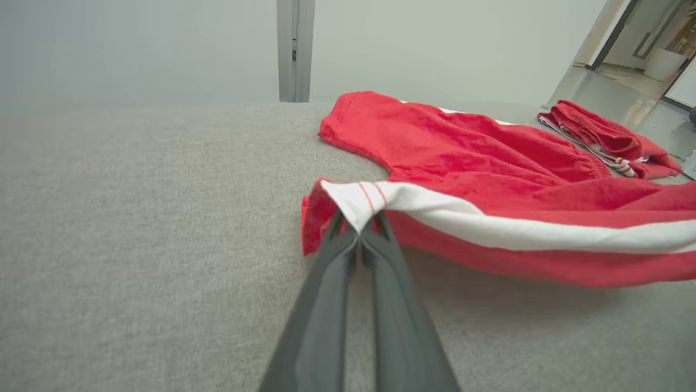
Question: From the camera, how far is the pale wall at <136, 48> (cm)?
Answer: 51 centimeters

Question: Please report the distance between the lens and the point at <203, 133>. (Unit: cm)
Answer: 28 centimeters

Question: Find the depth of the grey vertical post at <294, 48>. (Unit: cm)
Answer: 62 centimeters

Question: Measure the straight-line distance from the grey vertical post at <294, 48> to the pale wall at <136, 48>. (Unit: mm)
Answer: 321 millimeters

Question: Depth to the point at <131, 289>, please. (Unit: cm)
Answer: 15 centimeters

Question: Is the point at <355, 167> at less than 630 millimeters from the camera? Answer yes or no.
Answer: yes

